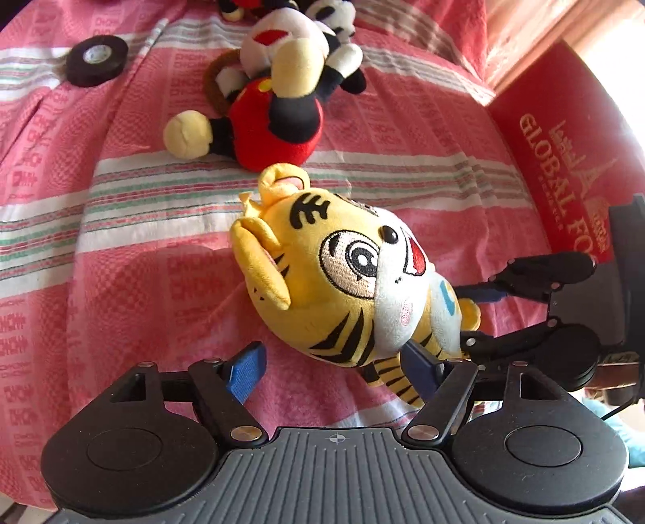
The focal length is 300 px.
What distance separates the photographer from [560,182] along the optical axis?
0.369 metres

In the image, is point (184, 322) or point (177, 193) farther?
point (177, 193)

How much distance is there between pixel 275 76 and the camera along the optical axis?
156 millimetres

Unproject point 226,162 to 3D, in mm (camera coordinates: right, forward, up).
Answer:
(-89, 225, 91)

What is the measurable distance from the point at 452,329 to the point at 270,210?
12.9 centimetres

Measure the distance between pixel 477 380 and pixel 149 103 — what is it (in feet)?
1.032

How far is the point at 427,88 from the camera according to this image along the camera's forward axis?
1.332 feet

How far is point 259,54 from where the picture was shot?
186 millimetres

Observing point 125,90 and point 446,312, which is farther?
point 125,90

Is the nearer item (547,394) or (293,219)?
(547,394)

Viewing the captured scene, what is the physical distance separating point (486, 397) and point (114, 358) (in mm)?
199

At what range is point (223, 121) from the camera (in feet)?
0.633

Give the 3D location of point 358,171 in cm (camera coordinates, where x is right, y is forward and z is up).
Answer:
(2.4, 28.1, 9.9)

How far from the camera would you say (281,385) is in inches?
7.43

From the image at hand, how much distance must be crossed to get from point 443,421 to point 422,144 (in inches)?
13.68

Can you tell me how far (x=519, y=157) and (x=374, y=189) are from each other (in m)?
0.354

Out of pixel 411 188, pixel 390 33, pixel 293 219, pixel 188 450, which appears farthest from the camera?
pixel 390 33

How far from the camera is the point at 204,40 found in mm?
259

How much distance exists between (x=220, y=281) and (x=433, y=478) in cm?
18.2

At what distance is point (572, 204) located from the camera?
1.167 feet

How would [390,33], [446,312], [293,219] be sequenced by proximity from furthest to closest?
[390,33], [446,312], [293,219]

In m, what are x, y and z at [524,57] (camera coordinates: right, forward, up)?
(0.495, 0.514, 0.563)

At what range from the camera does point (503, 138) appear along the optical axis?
45.6cm
